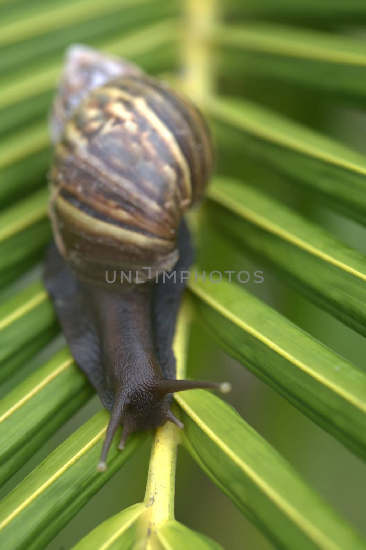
closest between the brown striped shell at pixel (127, 177) and the surface at (57, 467) ... The surface at (57, 467).
the surface at (64, 411) depth estimate ... 15cm.
the surface at (273, 60) camera range ... 19cm.
the surface at (252, 354) distance from lens ... 14cm.
the brown striped shell at pixel (127, 177) to the surface at (57, 467) dist ... 7cm.
